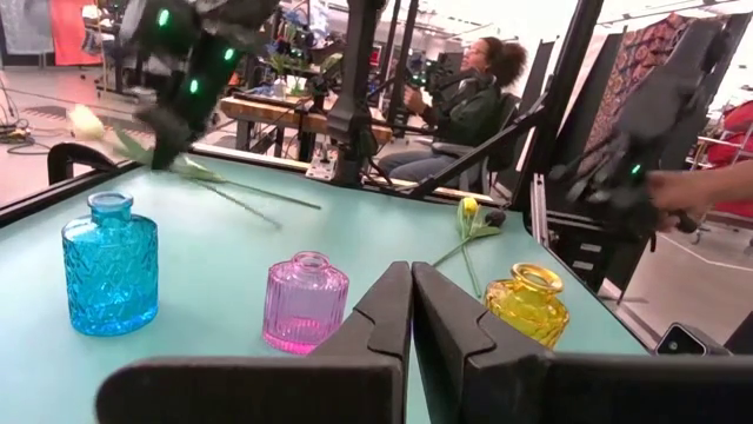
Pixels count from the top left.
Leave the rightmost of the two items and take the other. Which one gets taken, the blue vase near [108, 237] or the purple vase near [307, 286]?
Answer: the blue vase
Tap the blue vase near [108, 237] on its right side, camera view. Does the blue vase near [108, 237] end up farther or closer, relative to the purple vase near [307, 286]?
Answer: farther
